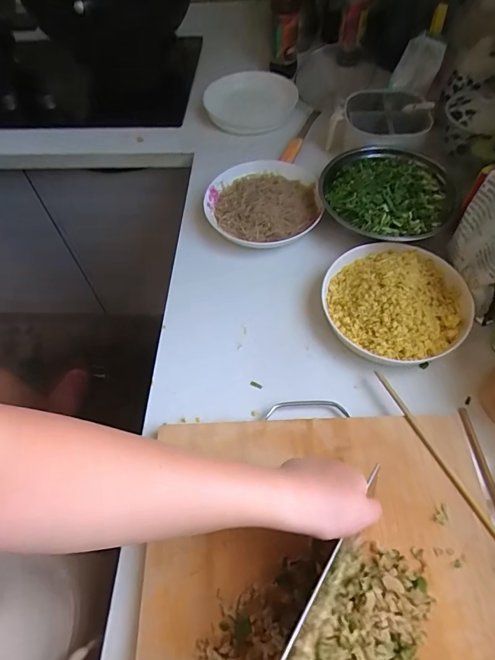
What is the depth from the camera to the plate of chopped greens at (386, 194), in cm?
64.3
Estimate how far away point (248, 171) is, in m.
0.672
